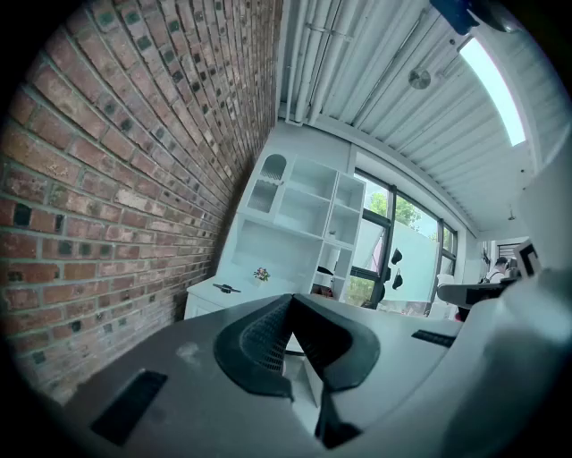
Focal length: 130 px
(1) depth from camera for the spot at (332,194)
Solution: 1.06 m
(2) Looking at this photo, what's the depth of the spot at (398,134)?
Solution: 1.25 m
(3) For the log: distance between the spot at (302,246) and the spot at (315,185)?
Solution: 0.62 m
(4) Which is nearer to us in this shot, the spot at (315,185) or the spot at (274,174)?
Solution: the spot at (274,174)
